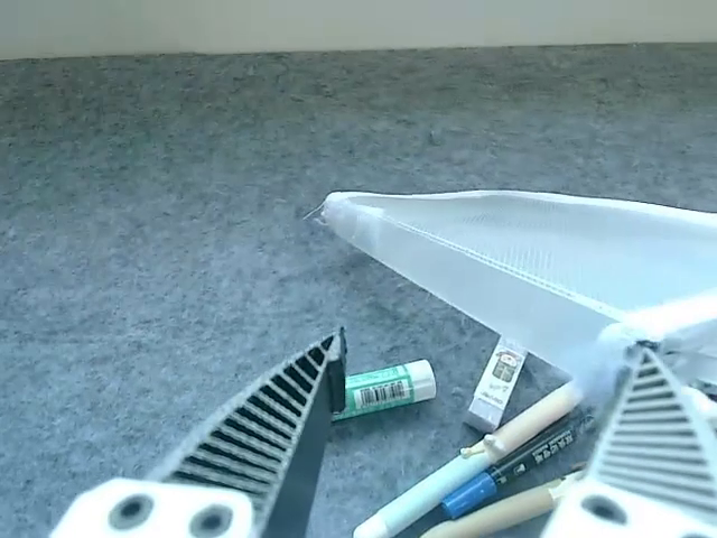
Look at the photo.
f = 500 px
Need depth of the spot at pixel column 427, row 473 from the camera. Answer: Approximately 239 millimetres.
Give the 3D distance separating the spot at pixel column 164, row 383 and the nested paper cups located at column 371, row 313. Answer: This photo doesn't show any nested paper cups.
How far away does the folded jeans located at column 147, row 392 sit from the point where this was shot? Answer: I don't see any folded jeans in this image.
